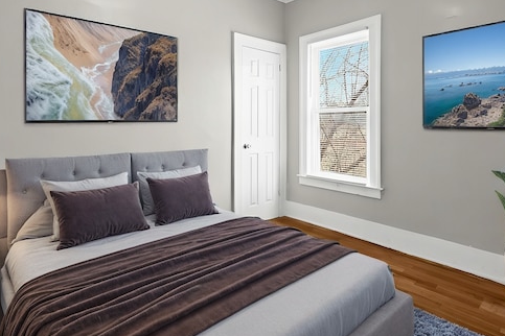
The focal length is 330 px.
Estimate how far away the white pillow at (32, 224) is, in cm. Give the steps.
Opposite edges: (49, 203), (11, 243)
Real size ~ 37.6 cm
Apparent size = sqrt((49 - 11)**2 + (243 - 203)**2) = 55 px
Depth = focal length * real size / apparent size = 330 * 37.6 / 55 = 225.6 cm
